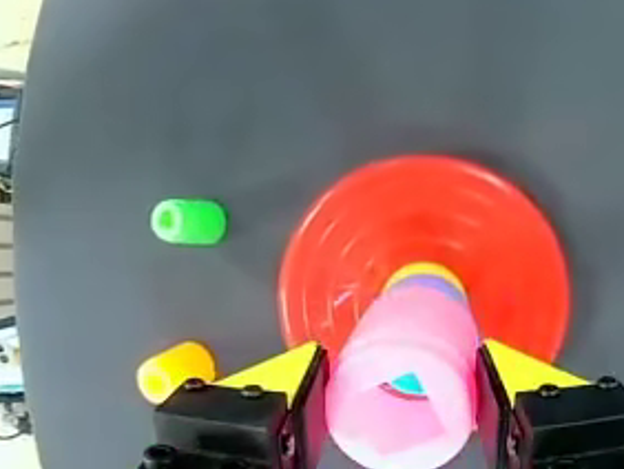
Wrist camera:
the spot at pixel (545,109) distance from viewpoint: 25 cm
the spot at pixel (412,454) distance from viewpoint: 9 cm
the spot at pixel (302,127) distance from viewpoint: 29 cm
